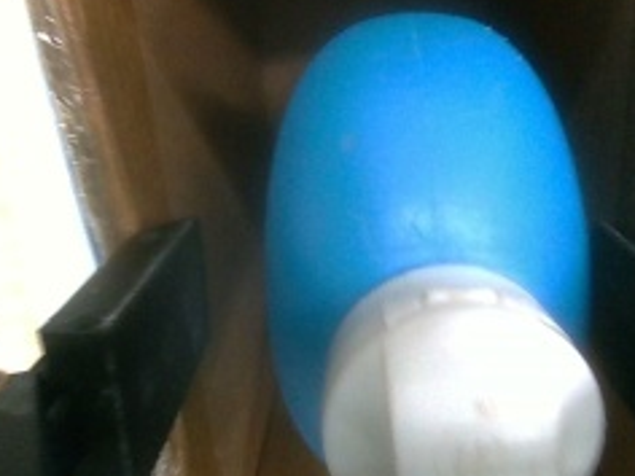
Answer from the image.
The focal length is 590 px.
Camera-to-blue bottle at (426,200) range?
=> Approx. 2.8 in
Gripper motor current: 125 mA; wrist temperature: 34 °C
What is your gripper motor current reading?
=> My gripper motor current is 125 mA.
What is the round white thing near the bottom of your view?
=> A bottle cap
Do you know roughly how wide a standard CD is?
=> About 12 centimetres
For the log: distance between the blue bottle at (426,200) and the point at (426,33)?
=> Approx. 1.1 in
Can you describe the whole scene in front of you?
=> A blue plastic bottle with a white cap is lying in a dim, brown wooden-looking space, with its cap towards me. Dark gripper fingers show at the left and right edges, and there is a very bright area on the far left.
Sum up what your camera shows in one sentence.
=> It shows a close-up of a blue bottle with a white cap, between dark gripper fingers in a brown, shadowy space.
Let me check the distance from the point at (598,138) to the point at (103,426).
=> Approx. 4.4 in
